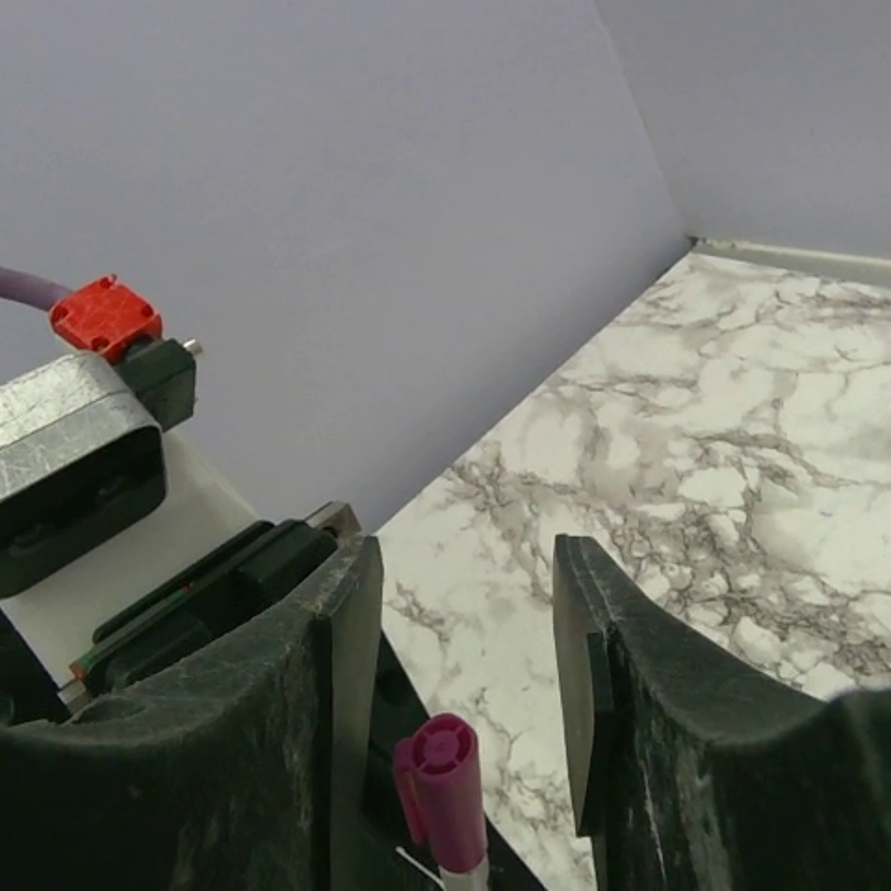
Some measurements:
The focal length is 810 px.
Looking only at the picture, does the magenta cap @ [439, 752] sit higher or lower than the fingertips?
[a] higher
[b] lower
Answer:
b
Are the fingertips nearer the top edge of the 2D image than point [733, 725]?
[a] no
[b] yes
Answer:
b
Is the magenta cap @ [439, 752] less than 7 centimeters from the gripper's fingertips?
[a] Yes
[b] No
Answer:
a
